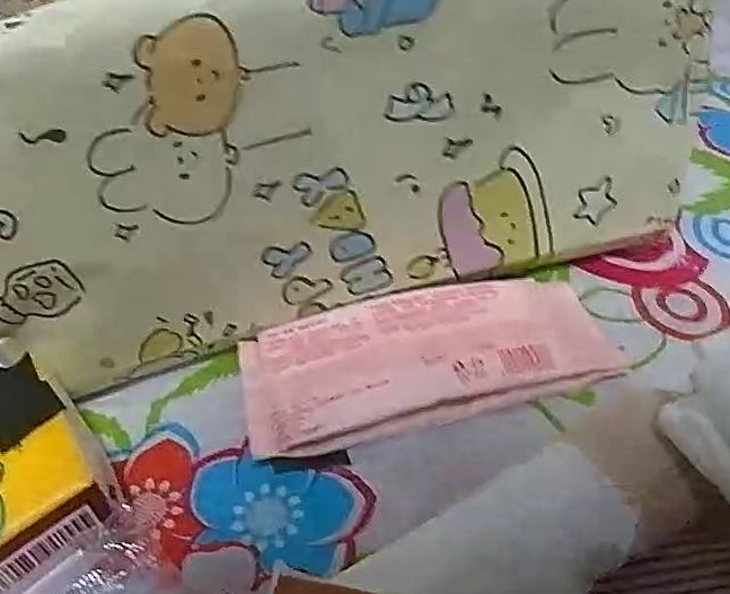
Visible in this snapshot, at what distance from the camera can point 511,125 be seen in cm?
16.1

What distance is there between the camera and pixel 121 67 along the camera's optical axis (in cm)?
12.3

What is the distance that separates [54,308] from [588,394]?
13.0 centimetres

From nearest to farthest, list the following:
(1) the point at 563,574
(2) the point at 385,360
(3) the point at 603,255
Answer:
(1) the point at 563,574, (2) the point at 385,360, (3) the point at 603,255

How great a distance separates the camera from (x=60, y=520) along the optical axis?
0.122 meters

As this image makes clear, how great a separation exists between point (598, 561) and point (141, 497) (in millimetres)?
101

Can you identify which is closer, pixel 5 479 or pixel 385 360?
pixel 5 479

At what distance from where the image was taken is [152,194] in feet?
0.470

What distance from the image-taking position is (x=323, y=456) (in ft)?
0.505

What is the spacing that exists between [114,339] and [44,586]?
0.209 feet

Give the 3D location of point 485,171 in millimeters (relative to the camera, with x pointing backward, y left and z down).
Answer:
(-167, -28, -31)

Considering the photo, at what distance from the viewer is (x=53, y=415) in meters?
0.139

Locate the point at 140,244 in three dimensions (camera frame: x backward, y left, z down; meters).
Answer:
(-0.149, 0.050, -0.013)

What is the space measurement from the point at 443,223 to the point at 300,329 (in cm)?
4.5

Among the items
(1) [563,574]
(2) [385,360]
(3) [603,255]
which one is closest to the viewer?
(1) [563,574]

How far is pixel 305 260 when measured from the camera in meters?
0.167

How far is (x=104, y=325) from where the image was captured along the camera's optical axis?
0.159 metres

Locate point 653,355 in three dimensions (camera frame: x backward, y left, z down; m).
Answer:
(-0.171, -0.076, 0.014)

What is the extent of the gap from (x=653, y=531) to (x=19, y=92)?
15.0 cm

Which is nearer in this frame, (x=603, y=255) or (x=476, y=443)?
(x=476, y=443)

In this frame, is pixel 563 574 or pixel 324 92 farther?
pixel 324 92

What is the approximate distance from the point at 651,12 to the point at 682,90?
0.095ft

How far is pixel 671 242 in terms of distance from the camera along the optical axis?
21.3cm
